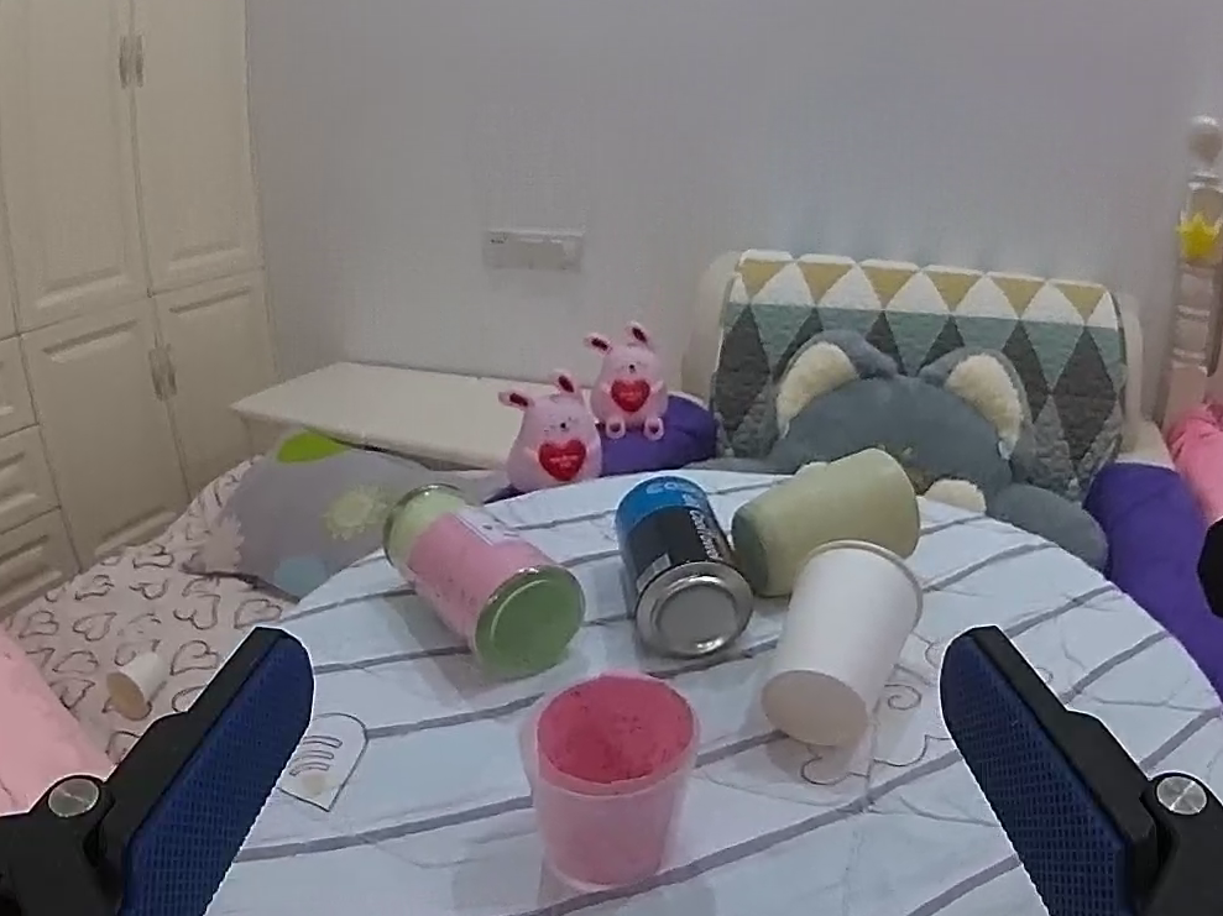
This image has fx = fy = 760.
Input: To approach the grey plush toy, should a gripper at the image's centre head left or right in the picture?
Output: right
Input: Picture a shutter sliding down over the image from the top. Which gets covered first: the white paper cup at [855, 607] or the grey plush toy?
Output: the grey plush toy
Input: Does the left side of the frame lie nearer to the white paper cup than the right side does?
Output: no
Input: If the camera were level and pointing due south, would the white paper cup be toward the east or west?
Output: west
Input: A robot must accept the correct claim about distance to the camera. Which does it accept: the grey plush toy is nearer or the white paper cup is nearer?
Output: the white paper cup is nearer
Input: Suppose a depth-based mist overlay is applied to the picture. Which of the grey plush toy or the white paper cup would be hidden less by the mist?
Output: the white paper cup
